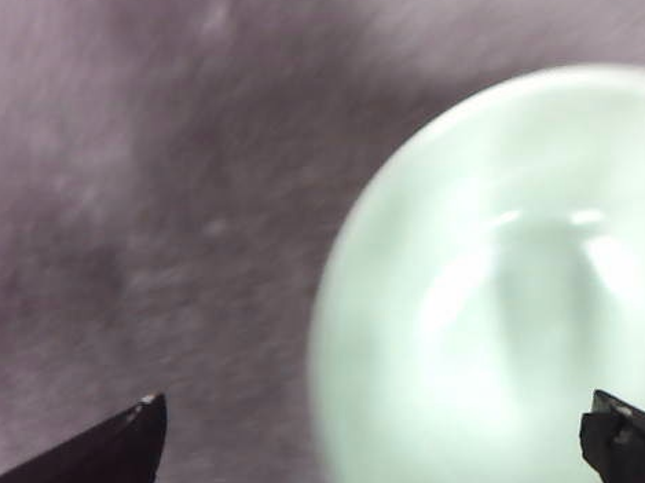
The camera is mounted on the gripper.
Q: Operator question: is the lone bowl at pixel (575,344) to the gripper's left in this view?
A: no
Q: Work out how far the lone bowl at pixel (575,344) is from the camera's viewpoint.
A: about 8.1 in
